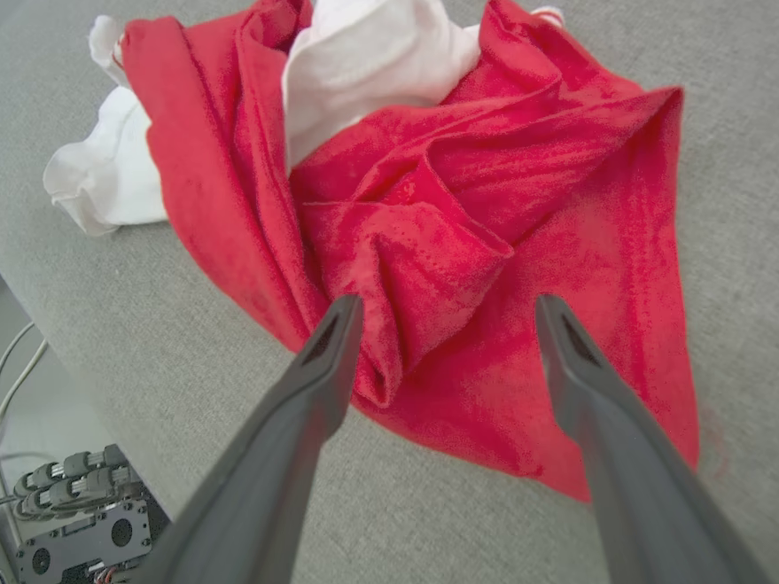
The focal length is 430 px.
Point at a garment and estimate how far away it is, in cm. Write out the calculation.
Pixel: (528, 190)
Edge pixels: (189, 251), (673, 228)
Apparent size = √((673 - 189)² + (251 - 228)²) = 485 px
Physical size ≈ 15.9 cm
Depth = focal length × physical size / apparent size = 430 × 15.9 / 485 = 14.1 cm
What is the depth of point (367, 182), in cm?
12.5
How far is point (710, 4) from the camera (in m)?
0.191
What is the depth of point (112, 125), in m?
0.222
